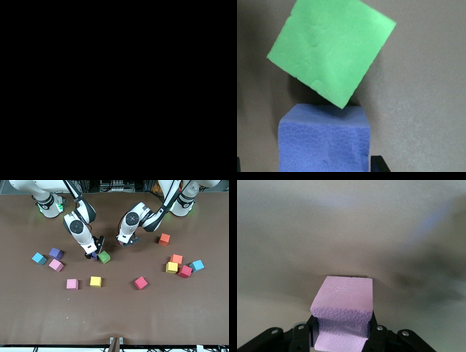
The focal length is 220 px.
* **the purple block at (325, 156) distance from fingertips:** 32 mm
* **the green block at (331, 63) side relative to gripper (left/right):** right
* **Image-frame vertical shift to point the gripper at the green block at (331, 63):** up
